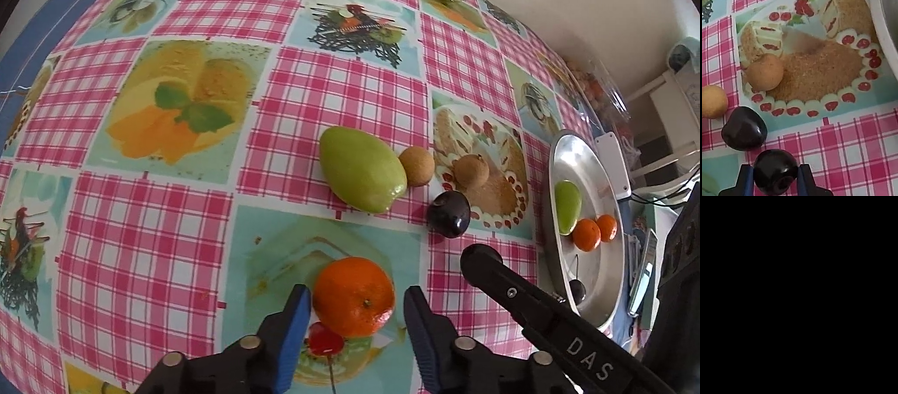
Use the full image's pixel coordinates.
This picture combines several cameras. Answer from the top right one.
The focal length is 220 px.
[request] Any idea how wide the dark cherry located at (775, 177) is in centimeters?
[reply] 2.5
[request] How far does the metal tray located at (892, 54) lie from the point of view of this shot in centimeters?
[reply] 10.1
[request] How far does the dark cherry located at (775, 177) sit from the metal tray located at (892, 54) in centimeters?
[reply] 9.2
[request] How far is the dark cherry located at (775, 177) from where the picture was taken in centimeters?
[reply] 11.7
